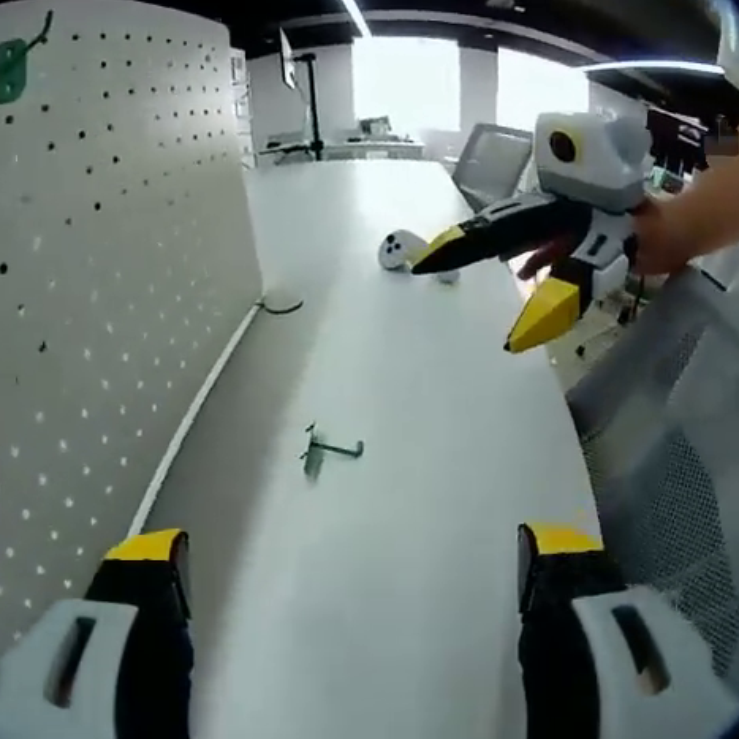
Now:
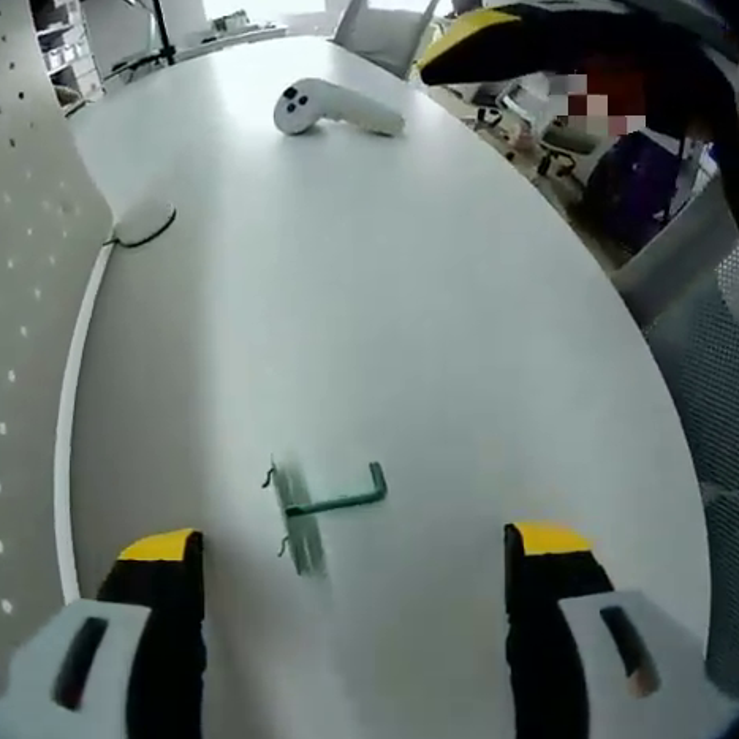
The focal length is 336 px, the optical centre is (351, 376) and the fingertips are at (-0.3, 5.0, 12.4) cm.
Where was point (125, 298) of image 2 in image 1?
[257, 346]
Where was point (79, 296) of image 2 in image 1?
[227, 336]
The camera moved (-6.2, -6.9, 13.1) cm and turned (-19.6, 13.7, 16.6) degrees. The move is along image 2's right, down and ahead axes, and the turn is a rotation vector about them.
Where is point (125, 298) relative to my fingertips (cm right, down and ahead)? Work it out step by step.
Match in image 1: (257, 346)
Lens distortion: too large to triangulate
Depth: about 17.4 cm
Right of the camera: about -14.3 cm
Down from the camera: about -5.0 cm
From the fingertips = (right, down, depth) - fingertips = (-14.3, -5.0, 17.4) - (-0.3, 5.0, 12.4) = (-14.0, -10.0, 5.0) cm
Between the fingers? no
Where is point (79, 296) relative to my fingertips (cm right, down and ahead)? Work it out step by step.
Match in image 1: (227, 336)
Lens distortion: too large to triangulate
Depth: about 15.9 cm
Right of the camera: about -17.5 cm
Down from the camera: about -5.2 cm
From the fingertips = (right, down, depth) - fingertips = (-17.5, -5.2, 15.9) - (-0.3, 5.0, 12.4) = (-17.2, -10.2, 3.5) cm
Between the fingers? no
